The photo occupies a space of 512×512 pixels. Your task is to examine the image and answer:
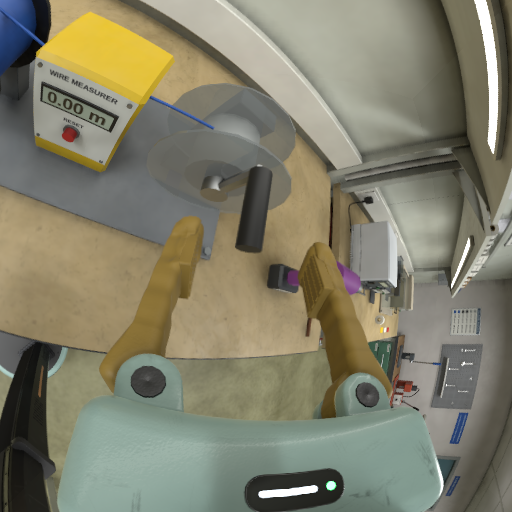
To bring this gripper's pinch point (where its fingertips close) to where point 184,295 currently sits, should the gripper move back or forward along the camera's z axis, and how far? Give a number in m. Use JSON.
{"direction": "back", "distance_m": 0.032}

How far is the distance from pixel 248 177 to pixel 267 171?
18 millimetres

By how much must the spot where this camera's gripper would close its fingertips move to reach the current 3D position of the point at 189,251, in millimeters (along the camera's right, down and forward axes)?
(-29, 0, -34)

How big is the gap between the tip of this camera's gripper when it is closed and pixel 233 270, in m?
0.358

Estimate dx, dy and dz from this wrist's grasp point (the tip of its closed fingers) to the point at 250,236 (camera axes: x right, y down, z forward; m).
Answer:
(-0.003, -0.013, 0.041)

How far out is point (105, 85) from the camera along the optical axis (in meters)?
0.132

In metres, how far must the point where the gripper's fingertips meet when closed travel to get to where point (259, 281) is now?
0.414

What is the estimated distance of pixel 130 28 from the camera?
286mm

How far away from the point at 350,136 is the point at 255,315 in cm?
66.9

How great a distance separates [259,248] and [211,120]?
0.171m

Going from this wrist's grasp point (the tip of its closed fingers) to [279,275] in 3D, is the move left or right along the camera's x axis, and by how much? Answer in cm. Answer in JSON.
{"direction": "right", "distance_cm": 5.6}

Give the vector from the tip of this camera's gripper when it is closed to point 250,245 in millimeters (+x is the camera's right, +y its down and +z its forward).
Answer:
(-3, -6, 39)

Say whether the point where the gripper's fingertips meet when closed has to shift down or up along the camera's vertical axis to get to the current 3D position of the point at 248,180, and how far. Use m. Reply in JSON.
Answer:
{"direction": "up", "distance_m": 0.063}

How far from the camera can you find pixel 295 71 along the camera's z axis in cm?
45.7

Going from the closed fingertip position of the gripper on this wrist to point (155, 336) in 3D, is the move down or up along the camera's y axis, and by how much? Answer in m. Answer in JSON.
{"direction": "down", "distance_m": 0.027}

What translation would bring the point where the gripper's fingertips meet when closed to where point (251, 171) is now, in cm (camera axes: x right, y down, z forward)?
(-0.3, -7.2, 5.9)

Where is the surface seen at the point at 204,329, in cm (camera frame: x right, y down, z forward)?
(-9.9, 14.1, 42.4)

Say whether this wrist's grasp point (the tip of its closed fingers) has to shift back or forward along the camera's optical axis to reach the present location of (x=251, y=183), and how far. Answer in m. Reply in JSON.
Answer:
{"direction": "forward", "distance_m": 0.054}

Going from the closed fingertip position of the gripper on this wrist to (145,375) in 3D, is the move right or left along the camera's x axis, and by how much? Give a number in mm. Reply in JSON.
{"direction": "left", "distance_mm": 27}

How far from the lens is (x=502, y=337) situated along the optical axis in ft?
5.348
